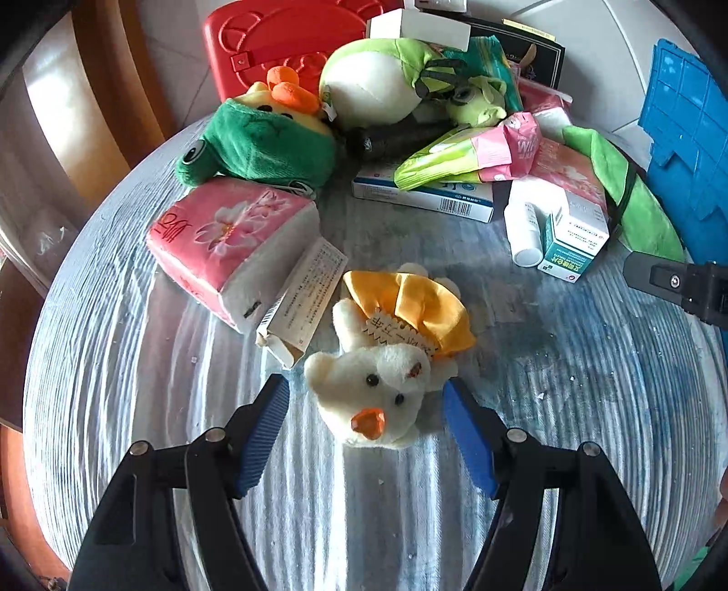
Query: how far away is point <366, 534> from the camera in this shot
a. 16.2 cm
b. 10.7 cm
c. 7.1 cm
Result: b
Query: How far away does point <248, 510> sit from the point where this was shot?
a. 19.6 cm
b. 33.6 cm
c. 57.7 cm
d. 11.4 cm
Result: d
Query: Which of point <434, 443> and point <454, 106> is the camera farther from?
a. point <454, 106>
b. point <434, 443>
Result: a
Query: Camera-to-point <311, 543> range?
a. 10.5 cm
b. 6.1 cm
Result: a
Query: How far is point <345, 343> from where the picture was taken?
a. 13.6 cm
b. 5.1 cm
c. 8.3 cm
d. 22.3 cm
Result: a
Query: Point <346, 311> is less than 9 cm from camera, true?
a. Yes
b. No
Result: b
Query: Point <248, 510> to point <346, 311>, how far?
a. 18.1 cm
b. 12.6 cm
Result: b
Query: Estimate how far point <454, 106> lies from point <434, 443> in the physical scene.
a. 30.1 cm
b. 91.5 cm
c. 63.2 cm
d. 43.6 cm
Result: a
